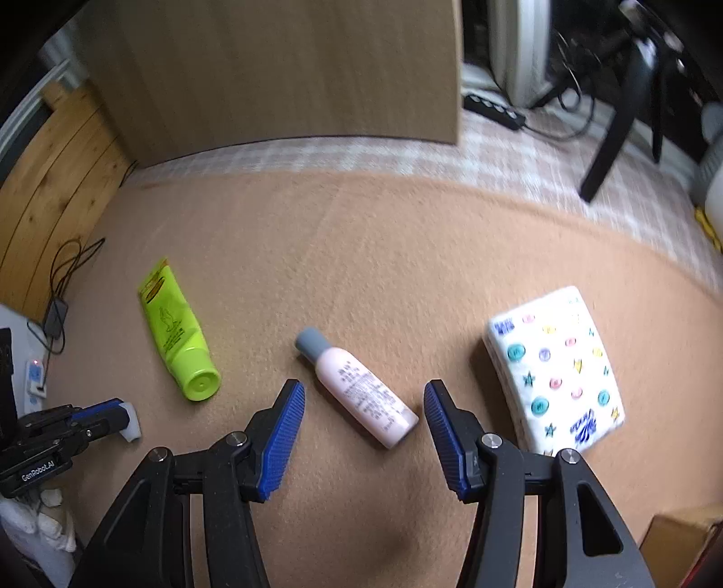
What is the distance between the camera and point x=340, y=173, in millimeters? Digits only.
197

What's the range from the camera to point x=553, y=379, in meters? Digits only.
0.094

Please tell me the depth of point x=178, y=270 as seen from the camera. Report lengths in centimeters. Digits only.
20.5

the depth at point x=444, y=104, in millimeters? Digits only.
160

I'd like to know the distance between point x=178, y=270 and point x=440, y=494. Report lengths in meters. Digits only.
0.254

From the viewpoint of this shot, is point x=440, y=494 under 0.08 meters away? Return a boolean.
false

